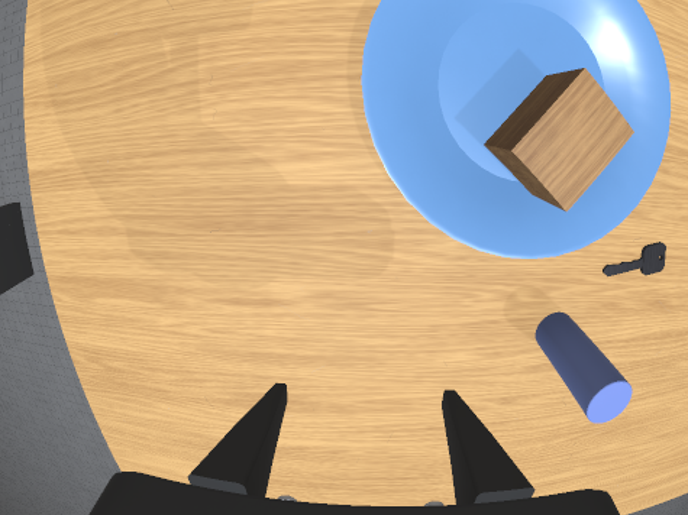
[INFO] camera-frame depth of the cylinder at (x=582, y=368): 16 cm
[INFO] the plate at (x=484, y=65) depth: 16 cm
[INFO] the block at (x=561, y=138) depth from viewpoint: 13 cm
